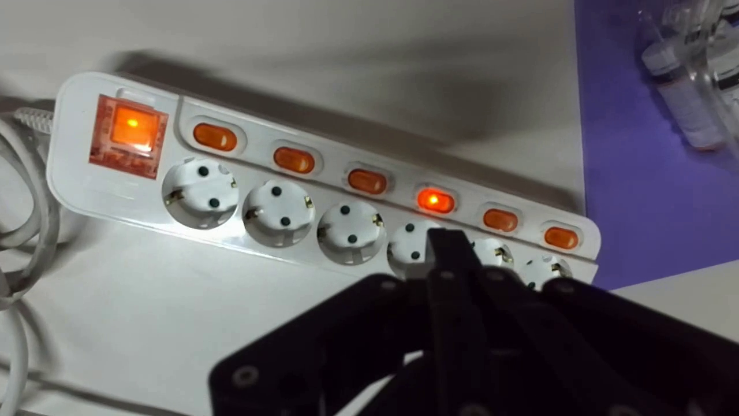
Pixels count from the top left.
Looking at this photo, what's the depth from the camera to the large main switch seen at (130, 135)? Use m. 0.214 metres.
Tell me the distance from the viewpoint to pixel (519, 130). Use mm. 278 millimetres.
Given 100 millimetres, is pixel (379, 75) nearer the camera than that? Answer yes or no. No.
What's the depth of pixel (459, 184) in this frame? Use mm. 247 millimetres.
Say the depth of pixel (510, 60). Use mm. 265 millimetres.
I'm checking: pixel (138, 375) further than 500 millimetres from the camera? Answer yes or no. No.
